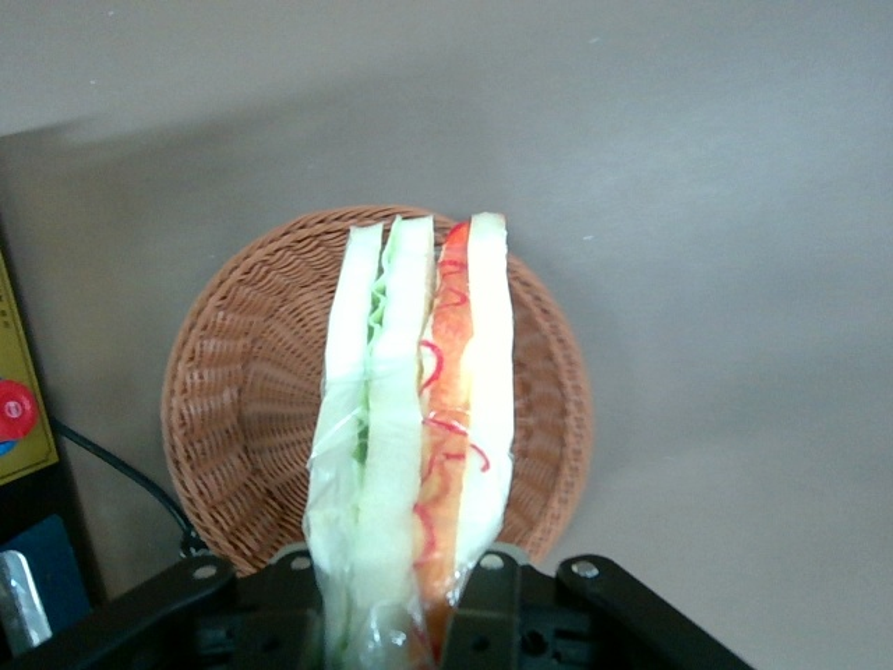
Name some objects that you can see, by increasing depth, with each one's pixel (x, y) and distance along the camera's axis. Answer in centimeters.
yellow control box: [27, 441]; 38.9 cm
brown wicker basket: [242, 399]; 40.9 cm

